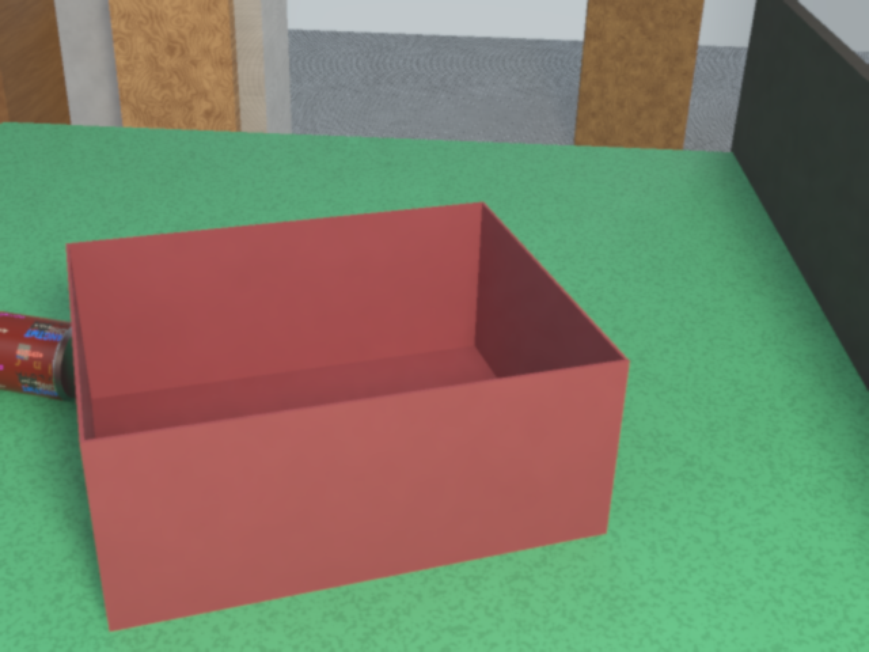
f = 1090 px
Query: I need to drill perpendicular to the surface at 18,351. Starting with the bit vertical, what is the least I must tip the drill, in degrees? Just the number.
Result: 52
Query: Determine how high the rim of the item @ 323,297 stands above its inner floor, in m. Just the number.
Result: 0.160
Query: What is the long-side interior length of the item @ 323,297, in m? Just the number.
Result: 0.384
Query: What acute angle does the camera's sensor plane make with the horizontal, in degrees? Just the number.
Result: 61
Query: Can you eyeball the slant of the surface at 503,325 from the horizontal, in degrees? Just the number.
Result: 90
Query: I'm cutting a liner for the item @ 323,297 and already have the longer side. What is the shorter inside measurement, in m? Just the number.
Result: 0.307
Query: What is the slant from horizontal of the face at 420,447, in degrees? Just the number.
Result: 90
